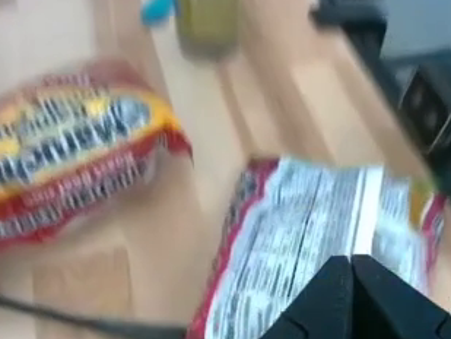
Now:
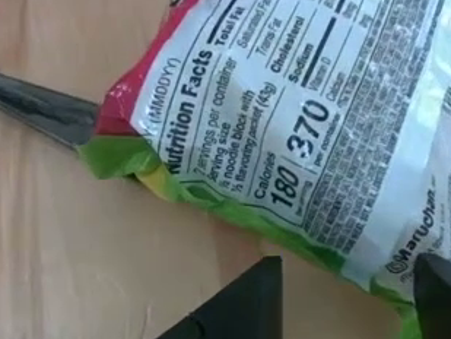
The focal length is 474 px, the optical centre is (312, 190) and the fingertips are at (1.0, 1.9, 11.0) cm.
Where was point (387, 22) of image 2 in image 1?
[325, 255]
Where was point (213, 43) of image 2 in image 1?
[239, 289]
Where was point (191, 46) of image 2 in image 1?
[229, 293]
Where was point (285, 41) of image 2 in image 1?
[274, 280]
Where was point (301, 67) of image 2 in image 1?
[285, 290]
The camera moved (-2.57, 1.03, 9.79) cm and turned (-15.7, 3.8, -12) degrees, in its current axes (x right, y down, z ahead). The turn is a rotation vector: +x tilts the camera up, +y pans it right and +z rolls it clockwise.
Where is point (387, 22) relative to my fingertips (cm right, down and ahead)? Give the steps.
In image 1: (325, 255)
Lens distortion: small
Without the rotation = (325, 255) rotated by (15.7, -3.8, 12) degrees = (293, 123)
Shift in y = 123 − 22 = 101 px
Pixels from centre = 123 − 190 = -67 px
Depth = (focal length × move down − pixels from centre × move ahead) / shift = (474 × 1.03 − (-67) × 9.79) / 101 = (488.22 − (-655.93)) / 101 = 1144.15 / 101 = 11.3 cm
Right of the camera = (x − centre x) × depth / focal length = (387 − 312) × 11.3 / 474 = 1.8 cm
Down from the camera = (y − centre y) × depth / focal length = (22 − 190) × 11.3 / 474 = -4.0 cm
Offset = (right, down, depth) − fingertips = (1.8, -4.0, 11.3) − (1.0, 1.9, 11.0) = (0.8, -5.9, 0.3) cm
Between the fingers? no
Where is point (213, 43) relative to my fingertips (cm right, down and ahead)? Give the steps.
In image 1: (239, 289)
Lens distortion: small
Without the rotation = (239, 289) rotated by (15.7, -3.8, 12) degrees = (202, 138)
Shift in y = 138 − 43 = 95 px
Pixels from centre = 138 − 190 = -52 px
Depth = (focal length × move down − pixels from centre × move ahead) / shift = (474 × 1.03 − (-52) × 9.79) / 95 = (488.22 − (-509.08)) / 95 = 997.3 / 95 = 10.5 cm
Right of the camera = (x − centre x) × depth / focal length = (213 − 312) × 10.5 / 474 = -2.2 cm
Down from the camera = (y − centre y) × depth / focal length = (43 − 190) × 10.5 / 474 = -3.3 cm
Offset = (right, down, depth) − fingertips = (-2.2, -3.3, 10.5) − (1.0, 1.9, 11.0) = (-3.2, -5.2, -0.5) cm
Between the fingers? no
